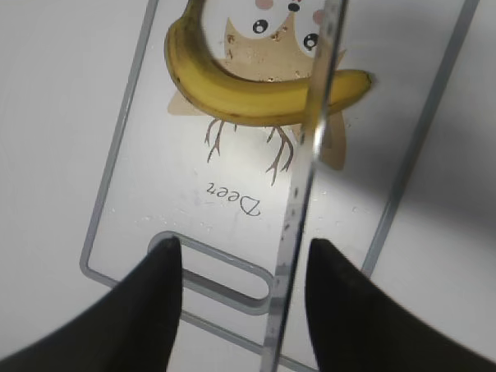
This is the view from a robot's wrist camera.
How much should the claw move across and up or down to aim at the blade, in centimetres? right: 2.4 centimetres, down: 19.1 centimetres
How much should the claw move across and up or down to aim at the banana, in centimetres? left: 0.3 centimetres, up: 1.6 centimetres
